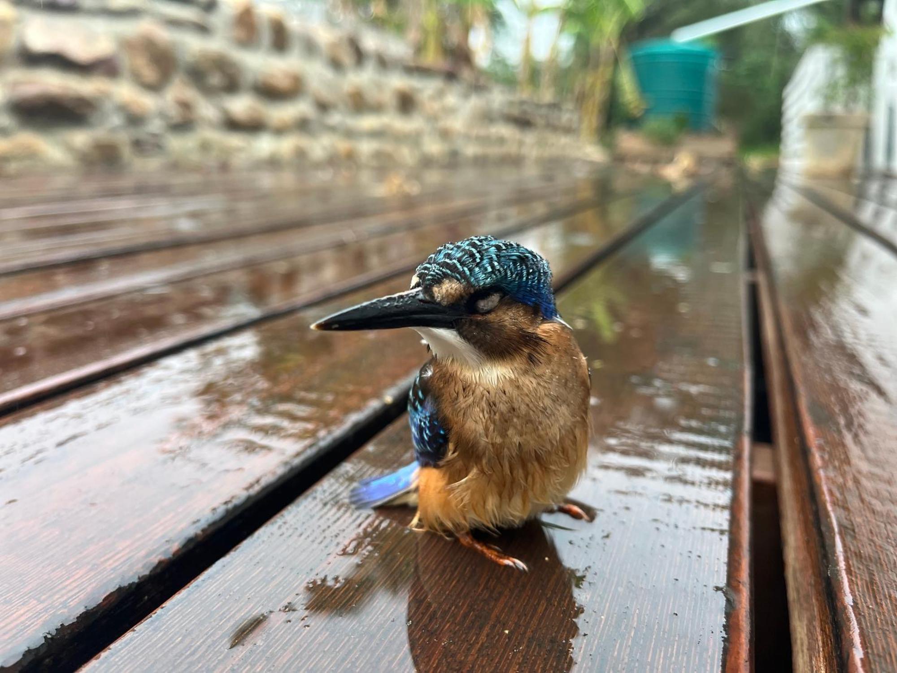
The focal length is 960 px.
(1) What distance separates the kingfisher bird at pixel <484, 392> from the camera? Answer in a sentence.
Solution: The depth is 8.4 inches.
(2) The surface at <209, 546> — depth? Tell me briefly.
Solution: Roughly 8.4 inches.
(3) Guess how far the surface at <248, 567> is from the lens. Answer in a sentence.
Solution: The surface at <248, 567> sits about 7.9 inches away.
